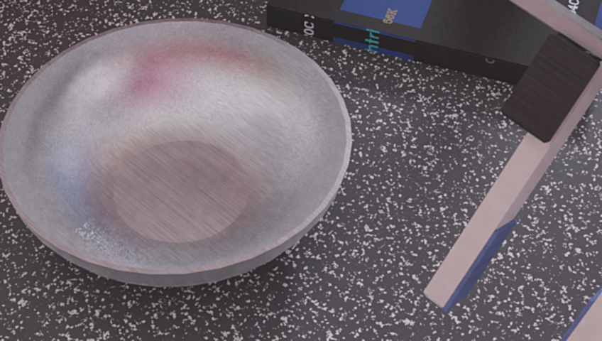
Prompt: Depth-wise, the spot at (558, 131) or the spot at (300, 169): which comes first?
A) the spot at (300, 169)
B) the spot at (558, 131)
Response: B

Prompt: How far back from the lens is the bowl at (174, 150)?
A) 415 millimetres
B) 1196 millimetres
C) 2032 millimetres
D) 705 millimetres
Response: D

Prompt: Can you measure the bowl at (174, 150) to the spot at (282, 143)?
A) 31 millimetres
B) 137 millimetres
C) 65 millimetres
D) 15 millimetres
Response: C

